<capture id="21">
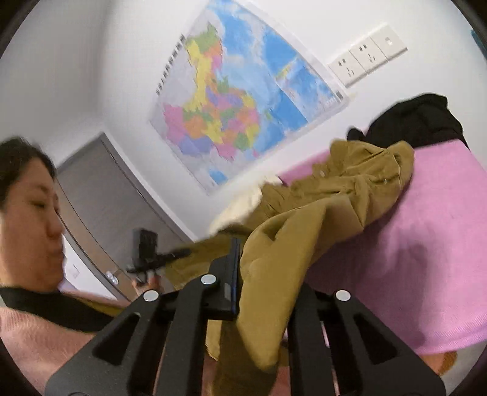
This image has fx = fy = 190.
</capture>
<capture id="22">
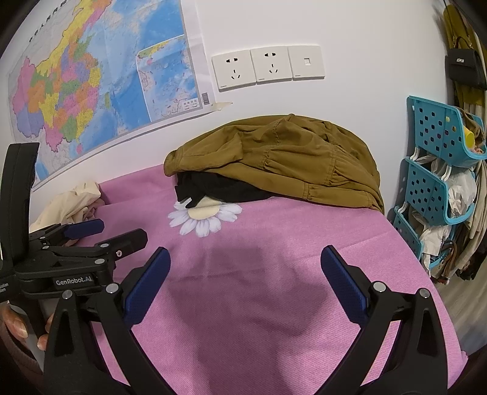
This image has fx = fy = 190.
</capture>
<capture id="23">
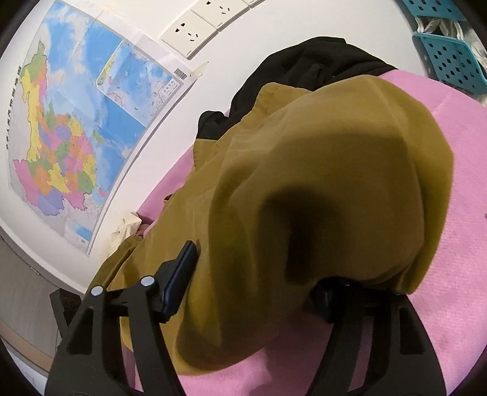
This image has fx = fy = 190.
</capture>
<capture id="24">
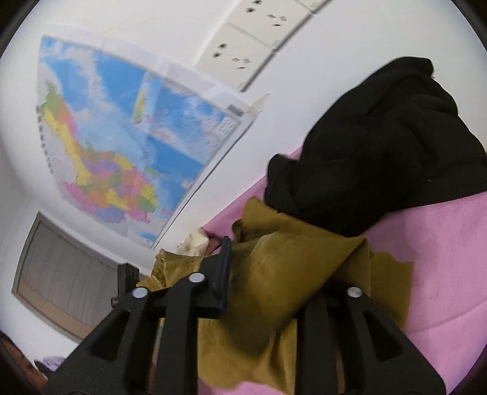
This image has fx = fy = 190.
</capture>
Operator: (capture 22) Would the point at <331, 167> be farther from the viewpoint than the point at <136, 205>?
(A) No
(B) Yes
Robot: A
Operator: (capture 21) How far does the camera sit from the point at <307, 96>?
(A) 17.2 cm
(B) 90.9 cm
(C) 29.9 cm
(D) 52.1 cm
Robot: D
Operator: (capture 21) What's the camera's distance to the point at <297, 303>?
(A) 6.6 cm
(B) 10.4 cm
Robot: A
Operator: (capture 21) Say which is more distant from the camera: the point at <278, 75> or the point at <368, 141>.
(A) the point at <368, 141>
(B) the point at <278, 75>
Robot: B
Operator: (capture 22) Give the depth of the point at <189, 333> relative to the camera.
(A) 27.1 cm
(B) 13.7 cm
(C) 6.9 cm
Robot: B
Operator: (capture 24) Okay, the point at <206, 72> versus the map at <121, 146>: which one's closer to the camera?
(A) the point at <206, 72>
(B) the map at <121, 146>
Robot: A
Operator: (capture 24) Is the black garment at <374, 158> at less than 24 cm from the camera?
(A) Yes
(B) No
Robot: A
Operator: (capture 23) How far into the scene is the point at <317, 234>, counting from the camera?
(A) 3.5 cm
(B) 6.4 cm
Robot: B
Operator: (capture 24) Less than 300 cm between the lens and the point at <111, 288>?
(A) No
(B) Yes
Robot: B
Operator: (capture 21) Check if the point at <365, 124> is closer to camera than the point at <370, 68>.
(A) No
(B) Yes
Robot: A
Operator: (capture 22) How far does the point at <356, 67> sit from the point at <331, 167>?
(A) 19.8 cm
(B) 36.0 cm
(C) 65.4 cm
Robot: B
